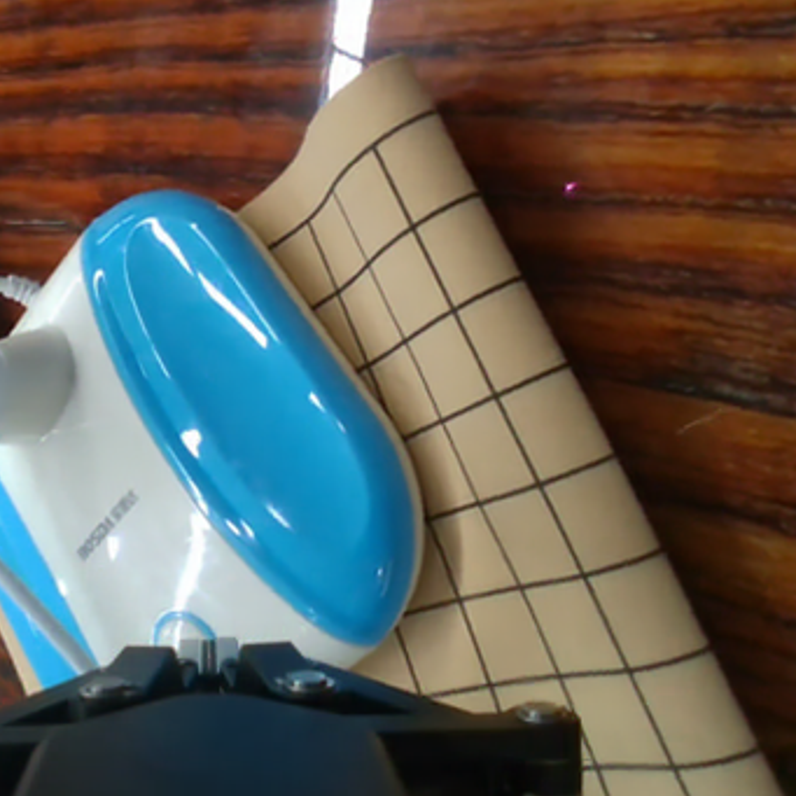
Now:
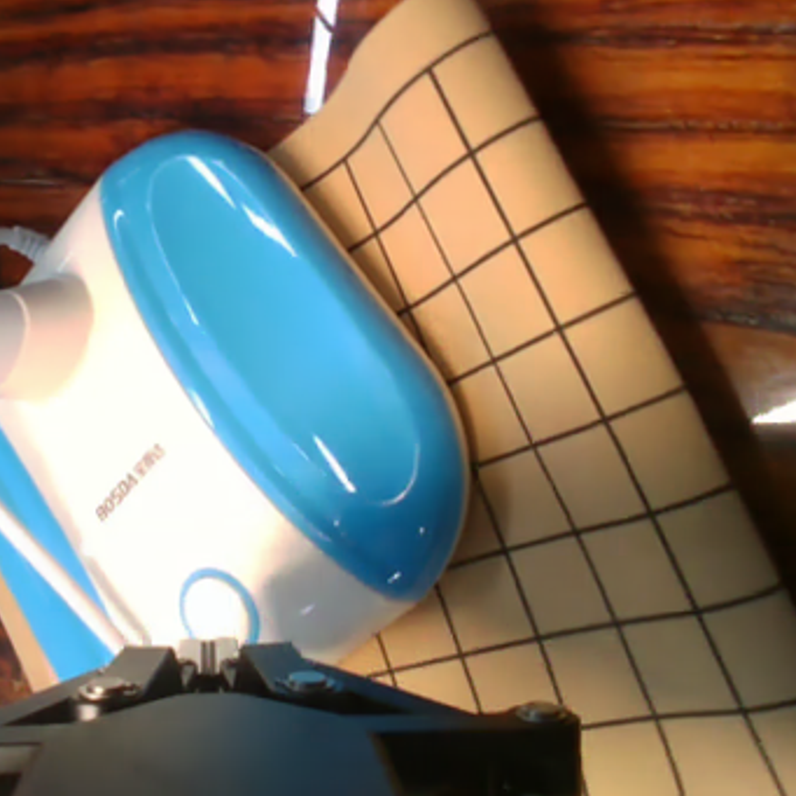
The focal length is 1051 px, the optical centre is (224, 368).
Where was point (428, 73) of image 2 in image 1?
[373, 150]
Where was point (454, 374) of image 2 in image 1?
[409, 430]
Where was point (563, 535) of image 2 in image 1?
[509, 589]
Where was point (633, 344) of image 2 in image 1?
[565, 412]
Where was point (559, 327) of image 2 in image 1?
[495, 395]
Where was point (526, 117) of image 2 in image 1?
[464, 194]
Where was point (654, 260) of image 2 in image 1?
[596, 327]
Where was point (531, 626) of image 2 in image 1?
[483, 674]
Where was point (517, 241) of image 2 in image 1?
[455, 312]
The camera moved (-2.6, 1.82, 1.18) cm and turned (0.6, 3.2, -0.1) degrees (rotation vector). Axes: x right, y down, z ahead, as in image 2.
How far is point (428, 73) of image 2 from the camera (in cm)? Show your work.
In image 1: (373, 150)
Lens distortion: small
Corrected for the turn = (373, 150) rotated by (-0.6, -3.2, 0.1) degrees = (314, 163)
Parallax in x = 314 - 428 = -114 px
Pixels from centre = 314 - 224 = 90 px
Depth = (focal length · move right - pixels from centre · move ahead) / parallax = (1051 · (-2.6) - 90 · 1.18) / (-114) = (-2732.6 - 106.2) / (-114) = -2838.8 / (-114) = 24.9 cm
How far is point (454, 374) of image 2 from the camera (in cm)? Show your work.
In image 1: (409, 430)
Lens distortion: small
Corrected for the turn = (409, 430) rotated by (-0.6, -3.2, 0.1) degrees = (349, 441)
Parallax in x = 349 - 454 = -105 px
Pixels from centre = 349 - 224 = 125 px
Depth = (focal length · move right - pixels from centre · move ahead) / parallax = (1051 · (-2.6) - 125 · 1.18) / (-105) = (-2732.6 - 147.5) / (-105) = -2880.1 / (-105) = 27.4 cm
